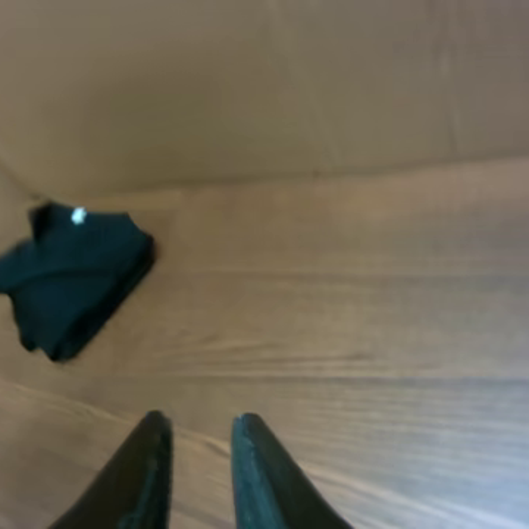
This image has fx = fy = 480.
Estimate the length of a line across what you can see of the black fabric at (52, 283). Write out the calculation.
Actual size ≈ 23.6 cm
Endpoints: (16, 322), (120, 213)
Size in pixels = √((120 - 16)² + (322 - 213)²) = 151 px
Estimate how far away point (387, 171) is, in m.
0.61
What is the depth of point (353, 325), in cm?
51.7
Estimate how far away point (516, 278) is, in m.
0.46
